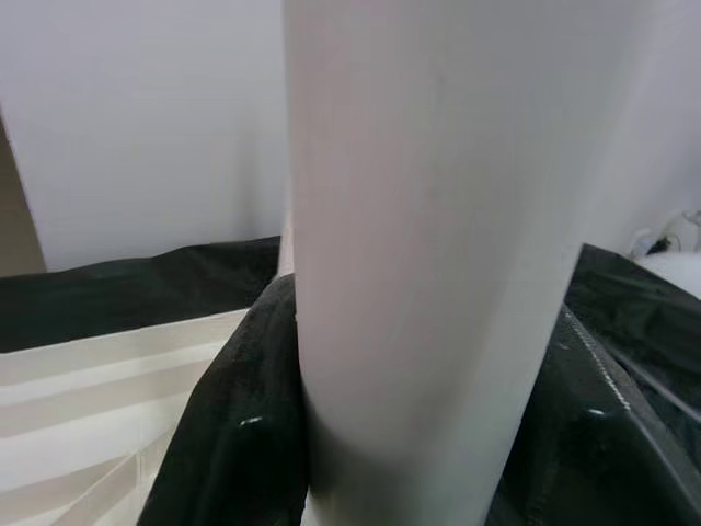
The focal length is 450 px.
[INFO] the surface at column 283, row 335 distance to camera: 7 cm
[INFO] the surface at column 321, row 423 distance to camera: 6 cm
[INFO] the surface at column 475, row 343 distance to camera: 5 cm
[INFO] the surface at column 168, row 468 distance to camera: 6 cm
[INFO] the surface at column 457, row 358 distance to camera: 5 cm
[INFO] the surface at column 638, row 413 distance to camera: 6 cm
